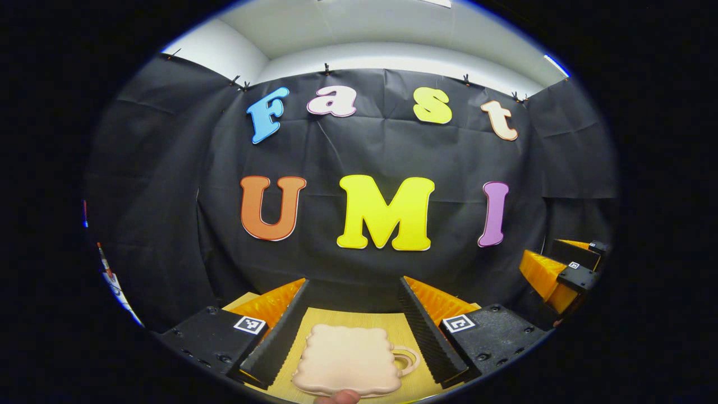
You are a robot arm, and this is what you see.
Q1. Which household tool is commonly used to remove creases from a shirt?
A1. A clothes iron

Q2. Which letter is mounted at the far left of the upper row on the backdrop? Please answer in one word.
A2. F

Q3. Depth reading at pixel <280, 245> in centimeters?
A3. 64.6

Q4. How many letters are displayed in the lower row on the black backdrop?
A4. There are three letters in the lower row.

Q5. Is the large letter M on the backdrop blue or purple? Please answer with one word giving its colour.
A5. Yellow

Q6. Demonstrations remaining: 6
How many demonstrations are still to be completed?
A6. 6 demonstrations

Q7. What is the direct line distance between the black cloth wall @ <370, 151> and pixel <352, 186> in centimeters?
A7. 16.6

